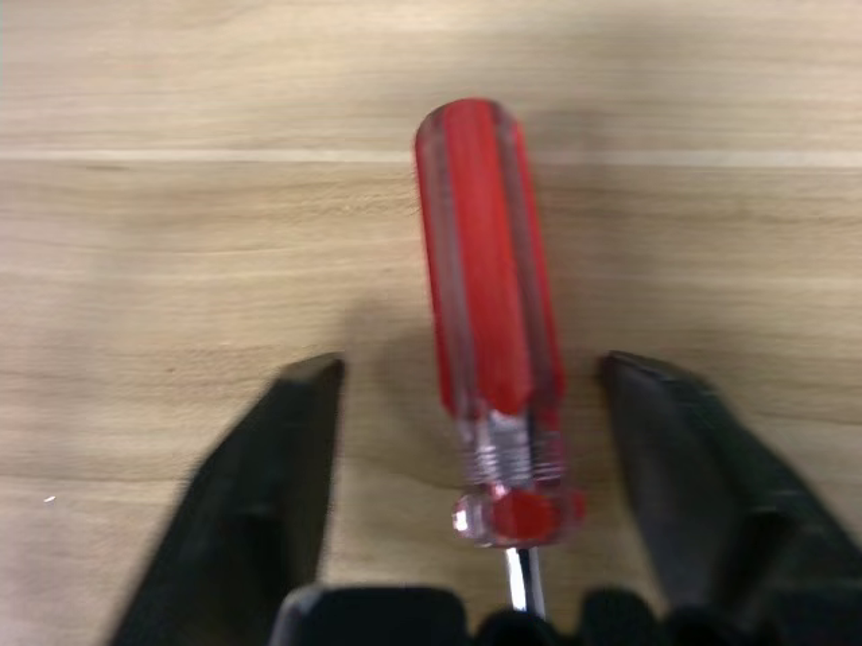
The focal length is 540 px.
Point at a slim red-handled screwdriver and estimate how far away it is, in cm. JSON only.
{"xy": [492, 310], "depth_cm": 9.4}
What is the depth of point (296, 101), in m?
0.14
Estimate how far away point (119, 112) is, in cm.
14.3
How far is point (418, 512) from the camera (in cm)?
10.5
